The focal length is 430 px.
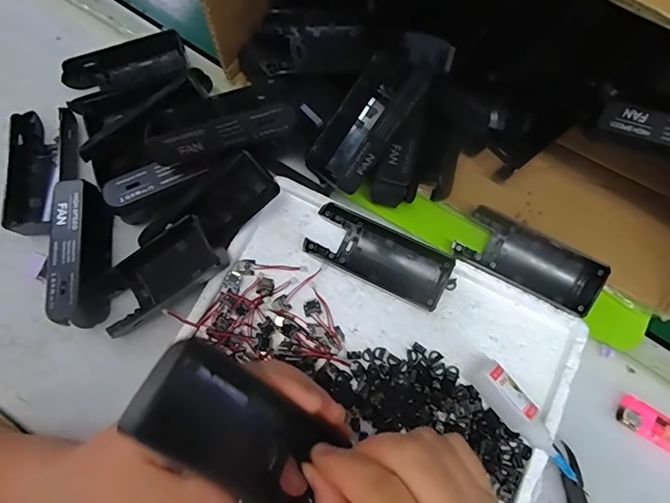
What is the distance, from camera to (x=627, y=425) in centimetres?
32.5

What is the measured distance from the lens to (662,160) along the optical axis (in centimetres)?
38.1

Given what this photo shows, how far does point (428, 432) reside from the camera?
200 millimetres

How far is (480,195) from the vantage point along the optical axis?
1.203ft

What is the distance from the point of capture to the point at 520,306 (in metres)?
0.336

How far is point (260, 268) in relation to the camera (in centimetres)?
34.3

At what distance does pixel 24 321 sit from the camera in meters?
0.346

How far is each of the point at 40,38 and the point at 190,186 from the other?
23.1 centimetres

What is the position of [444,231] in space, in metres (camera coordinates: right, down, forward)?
(0.091, -0.017, 0.362)

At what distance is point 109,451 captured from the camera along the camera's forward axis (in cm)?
20.7

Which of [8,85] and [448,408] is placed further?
[8,85]

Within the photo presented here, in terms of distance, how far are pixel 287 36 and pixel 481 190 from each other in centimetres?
20.0

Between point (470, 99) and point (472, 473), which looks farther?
point (470, 99)

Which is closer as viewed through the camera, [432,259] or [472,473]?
[472,473]

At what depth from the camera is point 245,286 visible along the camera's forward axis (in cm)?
33.8

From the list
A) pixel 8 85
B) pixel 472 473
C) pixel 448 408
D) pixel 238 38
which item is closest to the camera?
pixel 472 473

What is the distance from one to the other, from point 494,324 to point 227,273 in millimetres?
210

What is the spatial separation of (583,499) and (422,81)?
320 millimetres

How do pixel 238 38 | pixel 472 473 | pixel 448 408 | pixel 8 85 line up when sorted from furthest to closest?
pixel 8 85 > pixel 238 38 > pixel 448 408 > pixel 472 473

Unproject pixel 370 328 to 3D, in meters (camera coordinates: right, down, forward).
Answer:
(0.028, 0.059, 0.333)

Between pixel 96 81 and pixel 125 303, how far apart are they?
20.6 cm

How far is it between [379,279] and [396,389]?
8.3 centimetres

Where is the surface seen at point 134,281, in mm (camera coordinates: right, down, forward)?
(-159, 24, 344)
